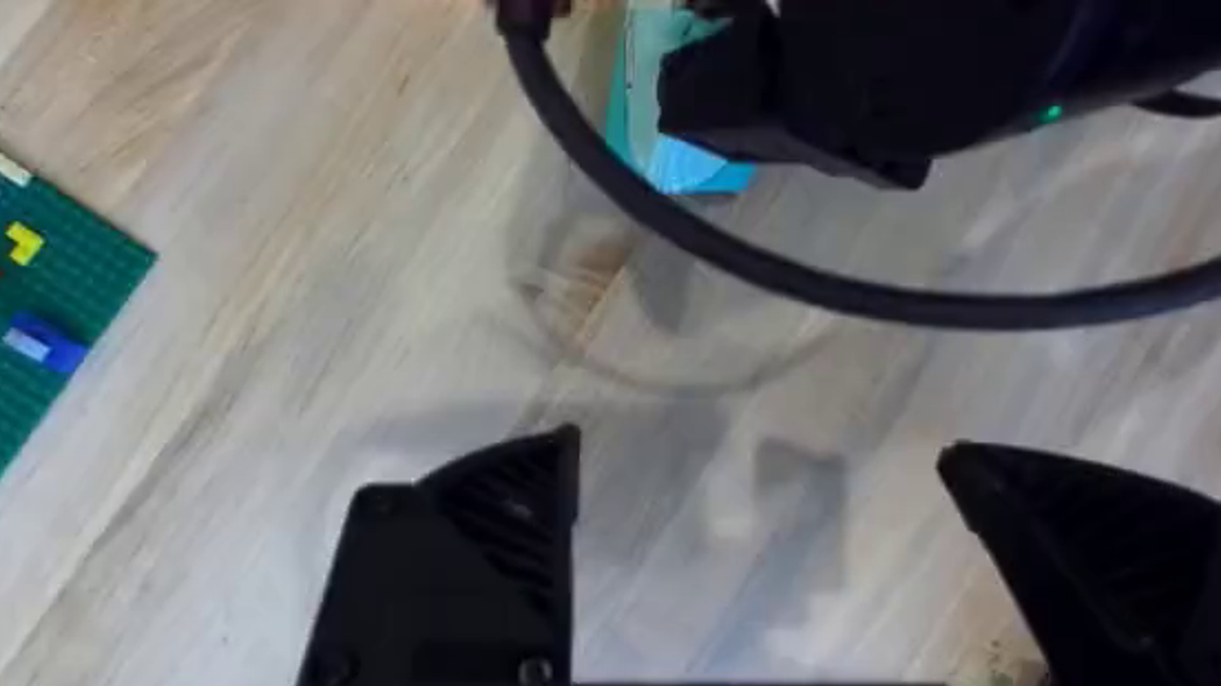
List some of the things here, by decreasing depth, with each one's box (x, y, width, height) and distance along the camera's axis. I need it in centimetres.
1. yellow lego brick: [7, 221, 37, 45]; 39.9 cm
2. white lego brick: [2, 328, 49, 35]; 37.9 cm
3. light blue object: [606, 9, 148, 186]; 37.3 cm

